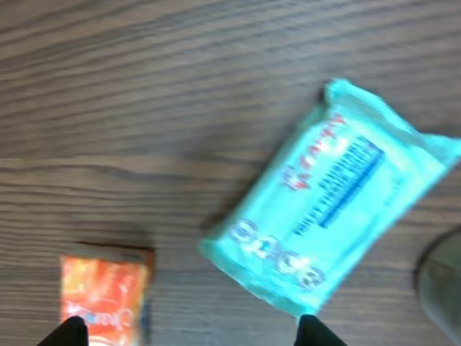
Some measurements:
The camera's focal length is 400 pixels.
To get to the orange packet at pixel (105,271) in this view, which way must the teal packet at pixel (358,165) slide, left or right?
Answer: left
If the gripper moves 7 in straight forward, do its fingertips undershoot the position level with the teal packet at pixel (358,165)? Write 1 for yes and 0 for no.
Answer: 0
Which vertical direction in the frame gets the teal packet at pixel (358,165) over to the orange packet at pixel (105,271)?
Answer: down
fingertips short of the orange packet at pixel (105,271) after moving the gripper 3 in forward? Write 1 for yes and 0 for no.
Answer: 1
